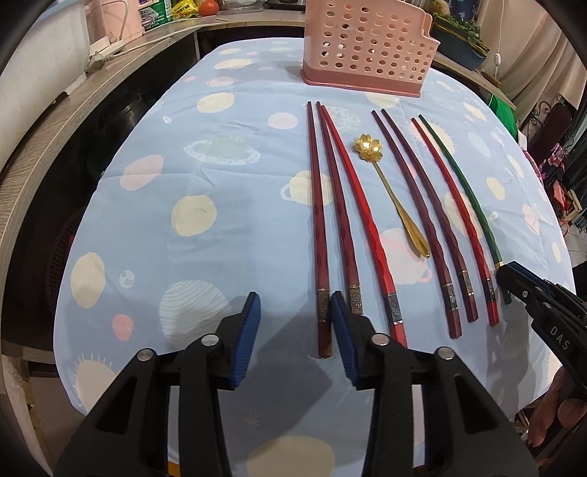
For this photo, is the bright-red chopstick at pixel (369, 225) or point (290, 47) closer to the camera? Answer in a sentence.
I'd say the bright-red chopstick at pixel (369, 225).

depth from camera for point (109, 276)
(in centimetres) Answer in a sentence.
I'd estimate 12.4 cm.

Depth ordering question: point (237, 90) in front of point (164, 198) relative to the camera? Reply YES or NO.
NO.

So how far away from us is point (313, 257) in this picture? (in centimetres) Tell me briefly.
Maybe 14.0 cm.

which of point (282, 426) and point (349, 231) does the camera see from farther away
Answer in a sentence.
Point (349, 231) is the farther one.

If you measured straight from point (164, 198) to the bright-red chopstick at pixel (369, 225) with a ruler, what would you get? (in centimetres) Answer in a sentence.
My estimate is 15.6 cm.

